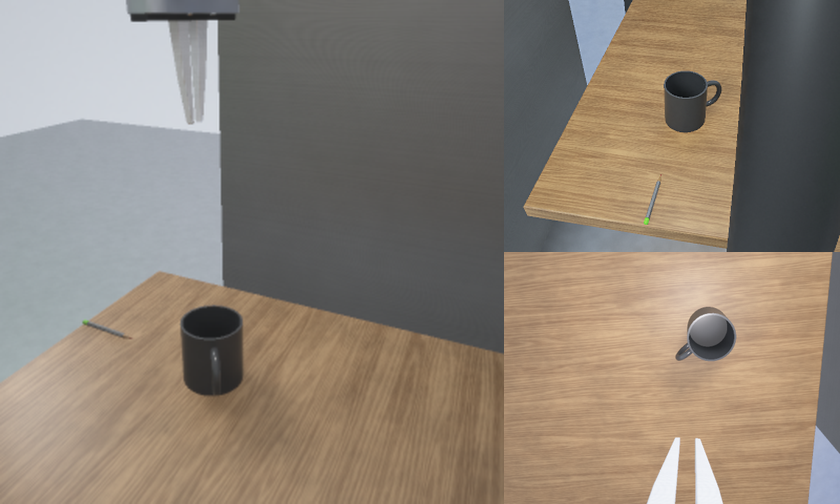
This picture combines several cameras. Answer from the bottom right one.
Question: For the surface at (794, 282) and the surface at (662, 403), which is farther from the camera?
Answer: The surface at (662, 403) is the farther one.

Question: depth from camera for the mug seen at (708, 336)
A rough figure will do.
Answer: Roughly 49 cm.

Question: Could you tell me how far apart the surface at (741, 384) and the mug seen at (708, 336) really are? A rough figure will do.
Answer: Straight line: 13 cm.

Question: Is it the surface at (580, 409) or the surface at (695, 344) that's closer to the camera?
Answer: The surface at (695, 344), it seems.

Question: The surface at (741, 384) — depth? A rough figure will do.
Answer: Depth: 53 cm.

